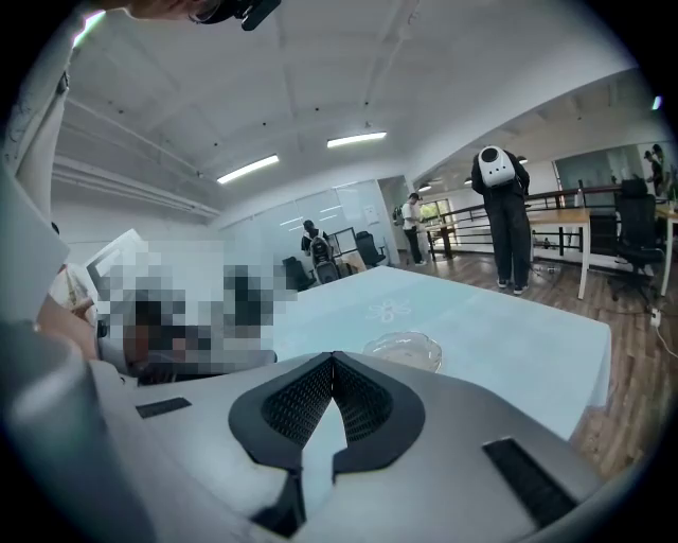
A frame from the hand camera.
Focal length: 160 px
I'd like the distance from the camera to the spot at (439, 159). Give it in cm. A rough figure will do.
269 cm
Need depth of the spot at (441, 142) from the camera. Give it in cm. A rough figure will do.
241 cm
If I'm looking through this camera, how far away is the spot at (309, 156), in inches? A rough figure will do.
133 in
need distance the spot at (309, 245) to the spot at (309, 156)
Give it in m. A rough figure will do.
2.59 m
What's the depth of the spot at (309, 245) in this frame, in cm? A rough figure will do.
244 cm
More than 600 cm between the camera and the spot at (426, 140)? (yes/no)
No
